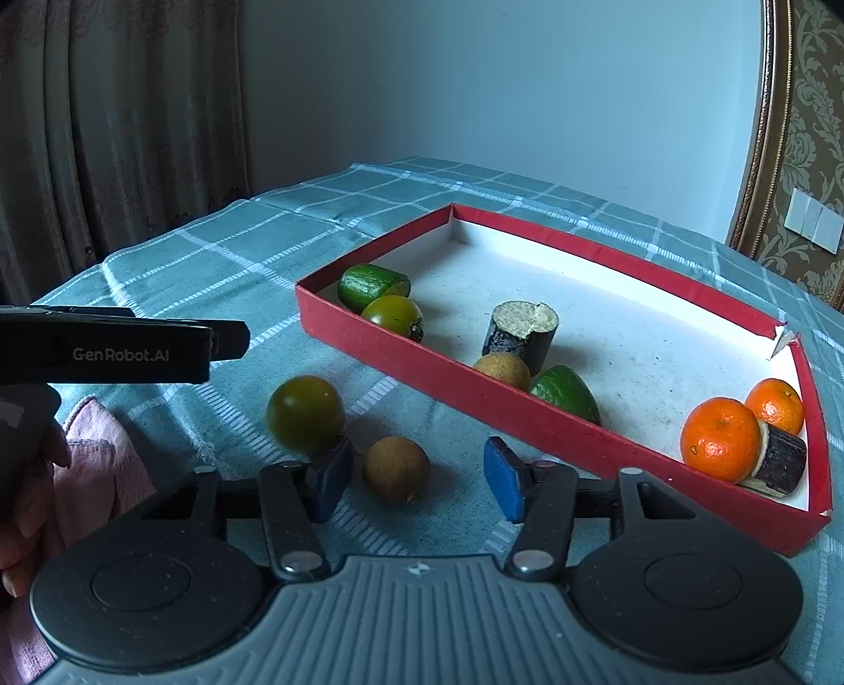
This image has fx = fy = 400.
### What is the distance between the camera and the tray near column 654, row 341, in cm? Tell me briefly.
The tray near column 654, row 341 sits about 24.1 centimetres away.

### In the real world, how wide is the brown fruit near column 396, row 467, in cm? Tell me briefly.
Approximately 2.6 centimetres.

### checking depth order, the brown fruit near column 396, row 467 or the green fruit near column 558, row 386 nearer the camera? Tell me briefly.
The brown fruit, it seems.

